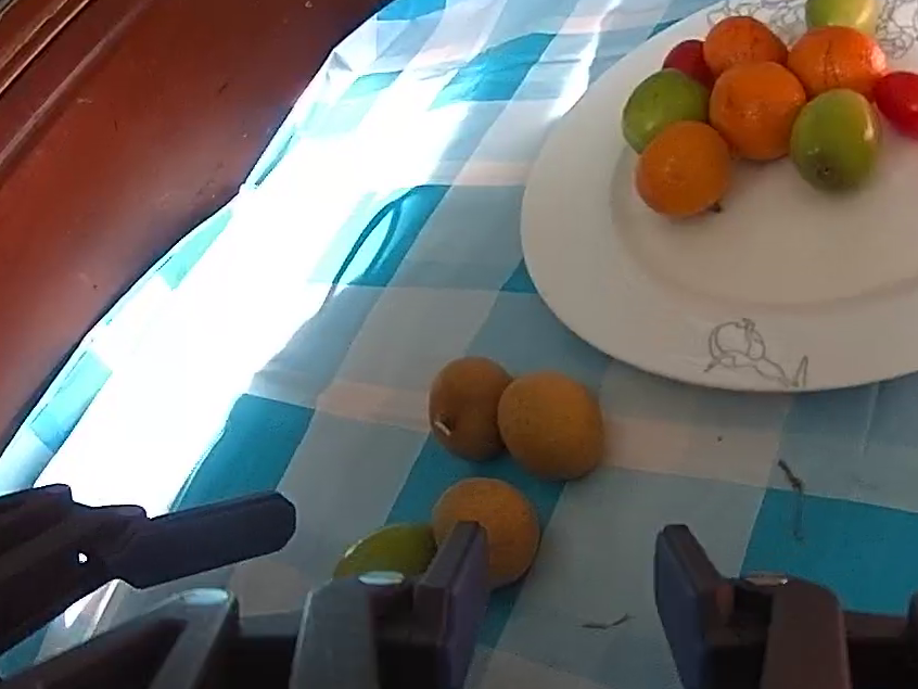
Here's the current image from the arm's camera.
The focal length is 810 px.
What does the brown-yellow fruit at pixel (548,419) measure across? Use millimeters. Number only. 29
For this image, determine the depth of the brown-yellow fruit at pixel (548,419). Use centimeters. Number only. 21.2
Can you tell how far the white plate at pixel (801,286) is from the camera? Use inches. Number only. 8.6
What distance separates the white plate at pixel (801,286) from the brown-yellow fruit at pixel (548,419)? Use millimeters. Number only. 79
